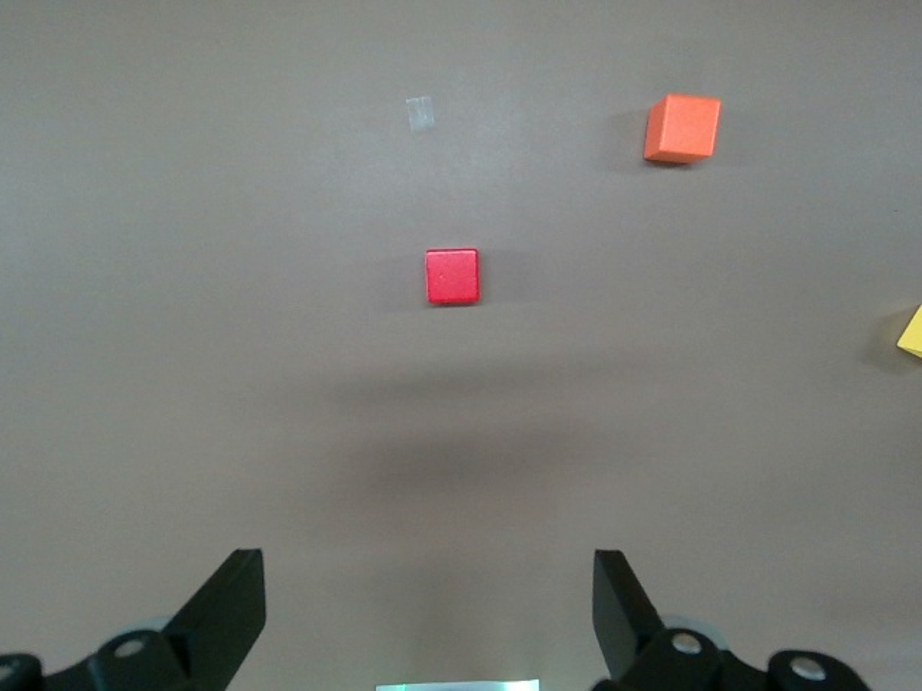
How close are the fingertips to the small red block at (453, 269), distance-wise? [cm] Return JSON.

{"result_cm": 38.9}

